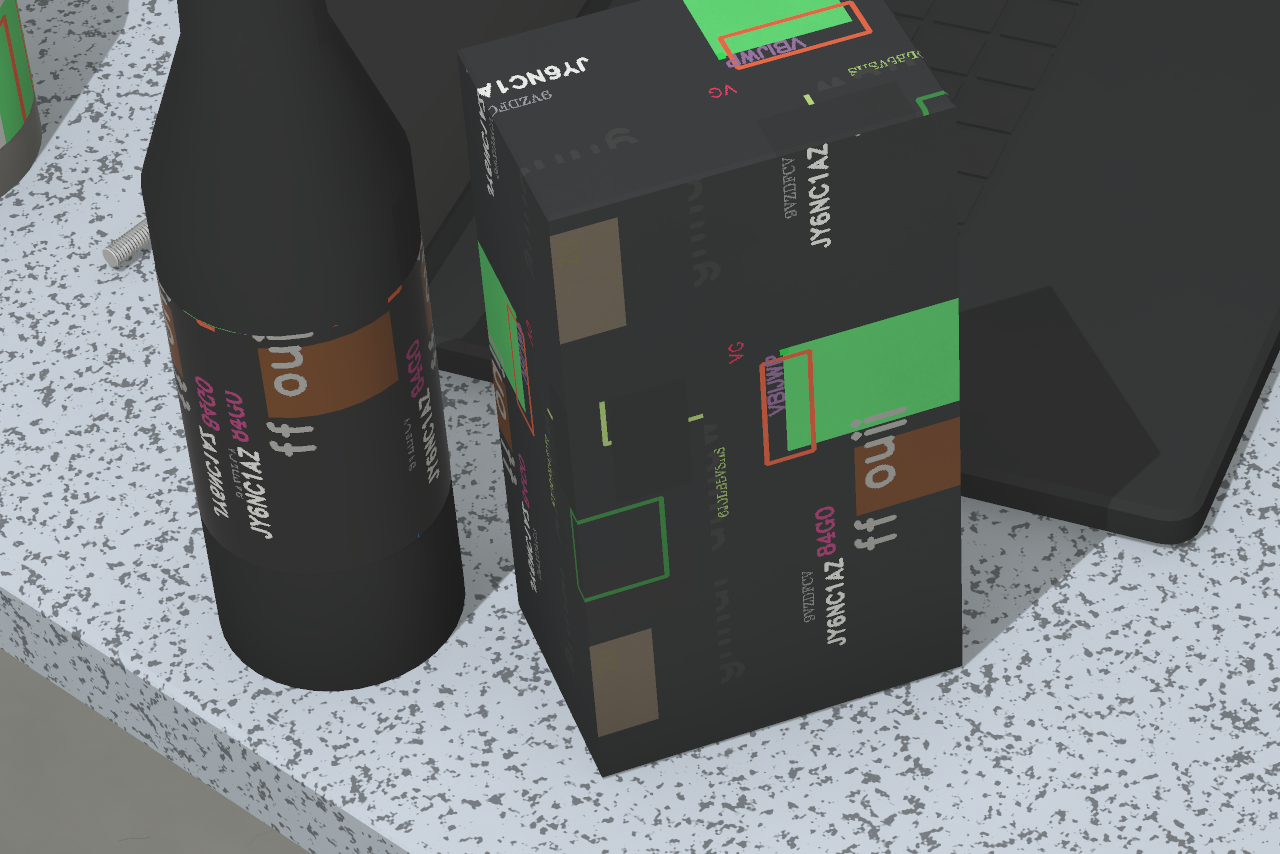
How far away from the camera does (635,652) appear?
994 millimetres

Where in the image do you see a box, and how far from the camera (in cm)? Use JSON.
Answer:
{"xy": [722, 358], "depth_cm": 94.2}

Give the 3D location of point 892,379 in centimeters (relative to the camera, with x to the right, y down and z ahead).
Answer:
(5.5, -1.0, 96.5)

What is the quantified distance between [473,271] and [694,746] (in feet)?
0.549

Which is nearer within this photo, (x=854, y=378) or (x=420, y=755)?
(x=854, y=378)

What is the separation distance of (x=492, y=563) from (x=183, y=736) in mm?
86

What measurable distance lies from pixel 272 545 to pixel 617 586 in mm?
87

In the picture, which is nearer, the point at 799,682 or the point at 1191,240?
the point at 799,682

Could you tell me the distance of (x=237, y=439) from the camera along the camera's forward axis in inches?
38.99

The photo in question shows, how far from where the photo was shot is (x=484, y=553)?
1.074 metres

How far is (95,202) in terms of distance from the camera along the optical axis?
117.8 cm

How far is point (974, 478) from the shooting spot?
107.0cm

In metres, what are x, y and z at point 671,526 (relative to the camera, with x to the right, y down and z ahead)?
(0.007, 0.022, 0.971)

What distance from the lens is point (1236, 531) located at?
1.064 m

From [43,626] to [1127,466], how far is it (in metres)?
0.267

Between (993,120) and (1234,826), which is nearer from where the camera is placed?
(1234,826)

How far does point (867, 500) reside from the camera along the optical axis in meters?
0.988

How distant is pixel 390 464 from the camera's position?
39.41 inches
